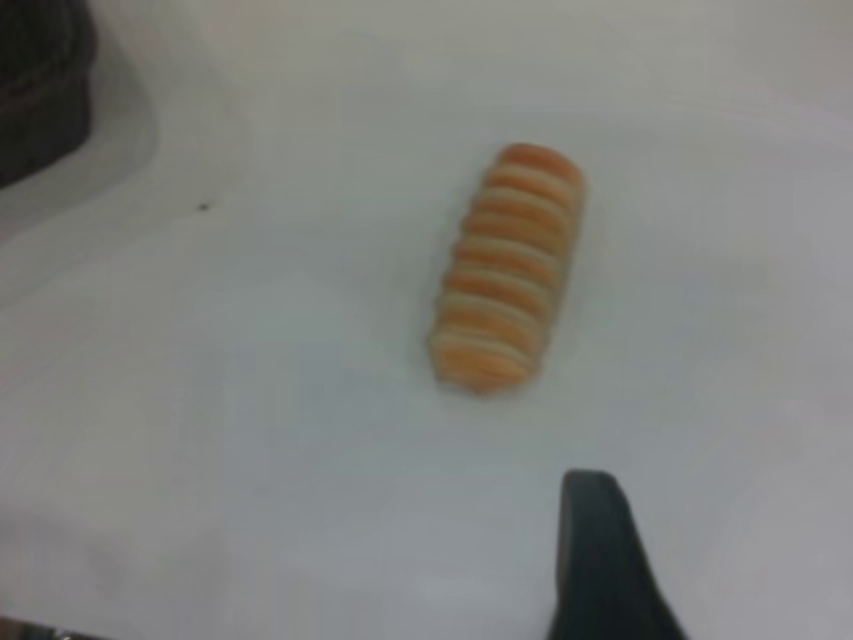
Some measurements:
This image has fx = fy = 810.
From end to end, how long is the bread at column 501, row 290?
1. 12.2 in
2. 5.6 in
2. 5.6 in

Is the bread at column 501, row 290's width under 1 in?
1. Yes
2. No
2. No

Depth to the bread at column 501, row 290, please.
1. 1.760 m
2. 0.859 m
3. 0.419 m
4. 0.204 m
3. 0.419 m

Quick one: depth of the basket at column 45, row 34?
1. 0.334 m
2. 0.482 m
2. 0.482 m

